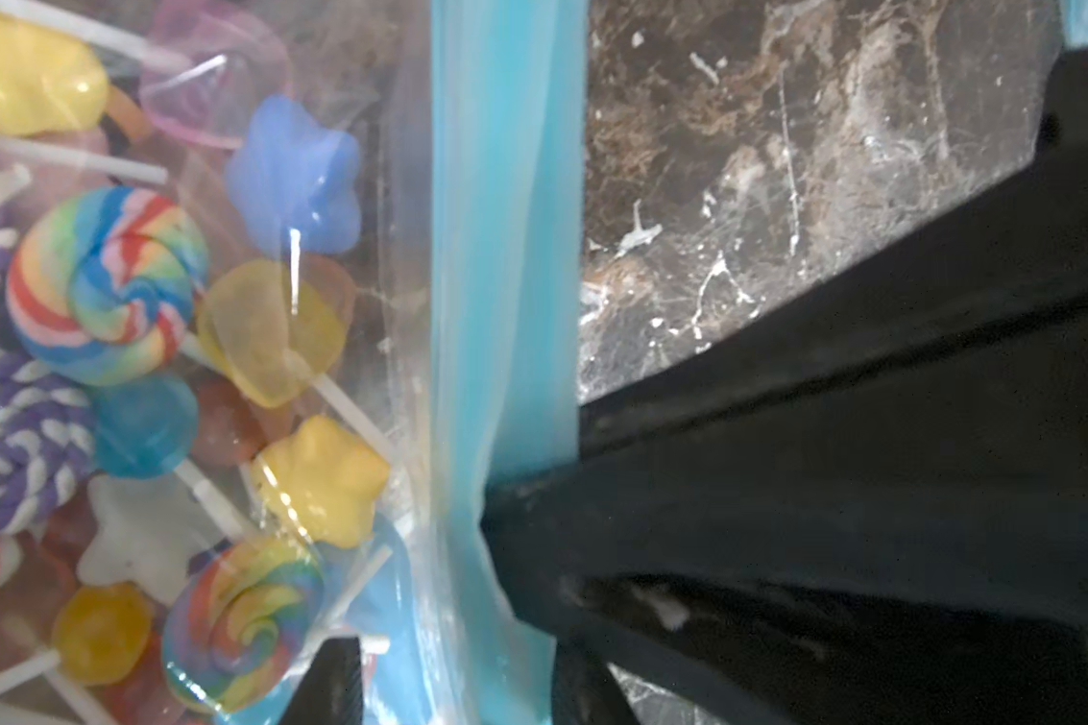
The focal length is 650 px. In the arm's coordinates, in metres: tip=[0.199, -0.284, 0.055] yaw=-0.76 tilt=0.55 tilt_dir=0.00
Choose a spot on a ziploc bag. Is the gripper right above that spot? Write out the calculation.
Ziploc bag: at (57, 299)
Spot straight below the gripper: (366, 542)
Offset right in the picture ≈ -0.051 m
Offset up in the picture ≈ 0.052 m
Picture right, in the arm's axes = (cos(yaw), sin(yaw)) = (cos(-0.76), sin(-0.76)) = (0.725, -0.689)
Picture up, in the arm's axes = (-sin(yaw), cos(yaw)) = (0.689, 0.725)
Move = offset right · picture right + offset up · picture up = -0.051 · (0.725, -0.689) + 0.052 · (0.689, 0.725) = (-0.001, 0.073) m
New position = tip + move = (0.199, -0.284) + (-0.001, 0.073) = (0.198, -0.211) m
Length of the move = √((-0.001)² + 0.073²) = 0.073 m
Lined up (within 0.02 m)? 0.073 ≥ 0.02, so no
